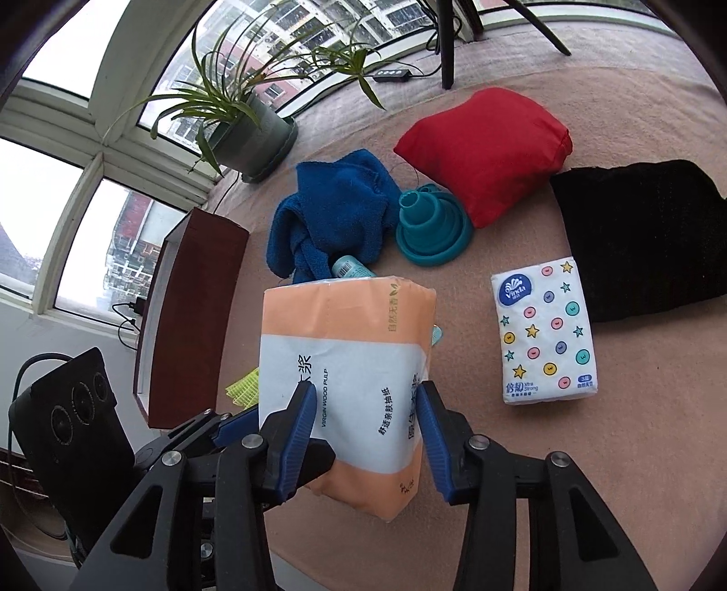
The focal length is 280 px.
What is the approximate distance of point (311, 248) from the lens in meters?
0.222

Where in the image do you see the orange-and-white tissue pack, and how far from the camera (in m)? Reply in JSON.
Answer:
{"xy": [346, 387], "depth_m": 0.116}

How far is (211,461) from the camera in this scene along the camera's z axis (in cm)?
6.9

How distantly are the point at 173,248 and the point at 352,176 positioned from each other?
0.437 m

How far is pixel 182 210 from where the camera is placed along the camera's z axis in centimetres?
63.2

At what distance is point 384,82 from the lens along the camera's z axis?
316mm

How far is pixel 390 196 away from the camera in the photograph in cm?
21.2

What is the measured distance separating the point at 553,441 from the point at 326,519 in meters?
0.197

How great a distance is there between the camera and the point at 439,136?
16.5 cm

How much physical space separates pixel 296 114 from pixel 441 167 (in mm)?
441

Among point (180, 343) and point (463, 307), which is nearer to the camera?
point (463, 307)

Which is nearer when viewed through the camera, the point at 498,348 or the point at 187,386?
the point at 498,348

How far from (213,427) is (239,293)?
0.863 feet

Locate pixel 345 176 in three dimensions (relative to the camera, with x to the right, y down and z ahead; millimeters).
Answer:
(-16, -113, 209)

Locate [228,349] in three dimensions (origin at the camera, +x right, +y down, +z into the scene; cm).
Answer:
(-19.0, 4.7, 35.9)

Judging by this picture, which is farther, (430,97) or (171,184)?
(171,184)

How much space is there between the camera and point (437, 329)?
0.627 ft

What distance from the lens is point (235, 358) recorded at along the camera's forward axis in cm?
34.2
